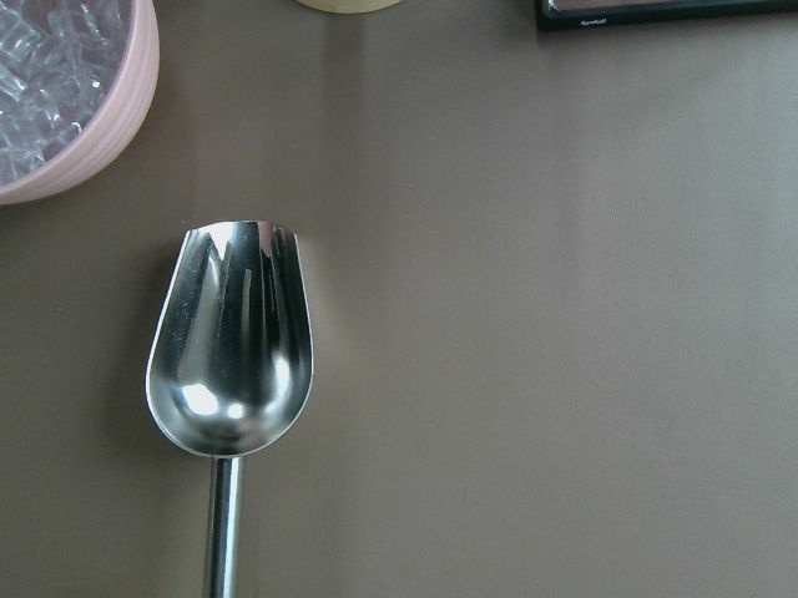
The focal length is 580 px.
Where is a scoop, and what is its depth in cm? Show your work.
Location: (231, 355)
Edges: (145, 385), (291, 423)
Span in pixels = √((291 - 145)² + (423 - 385)²) = 151 px
Actual span ≈ 8.8 cm
Distance = focal length × actual span / span in pixels = 580 × 8.8 / 151 = 33.8 cm
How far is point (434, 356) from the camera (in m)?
0.37
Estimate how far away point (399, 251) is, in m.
0.37
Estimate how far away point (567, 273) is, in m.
0.37
